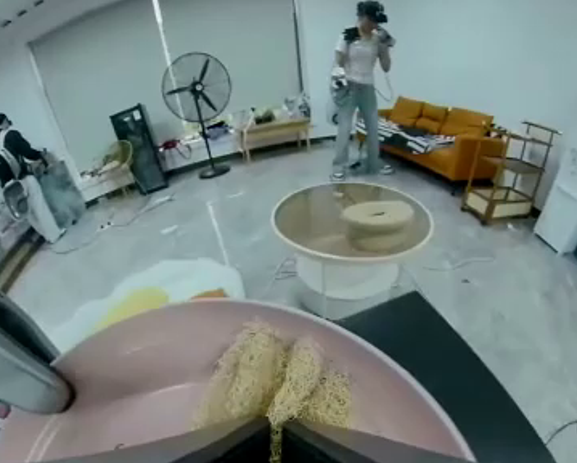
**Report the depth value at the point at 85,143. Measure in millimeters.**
2678 millimeters.

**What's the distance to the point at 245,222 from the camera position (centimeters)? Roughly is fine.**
Close to 182 centimeters.

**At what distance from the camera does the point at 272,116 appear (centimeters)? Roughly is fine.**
Roughly 309 centimeters.

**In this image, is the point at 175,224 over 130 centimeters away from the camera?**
yes

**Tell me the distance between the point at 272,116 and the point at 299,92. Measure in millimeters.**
~599 millimeters

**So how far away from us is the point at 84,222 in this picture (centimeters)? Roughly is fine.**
250 centimeters, roughly.

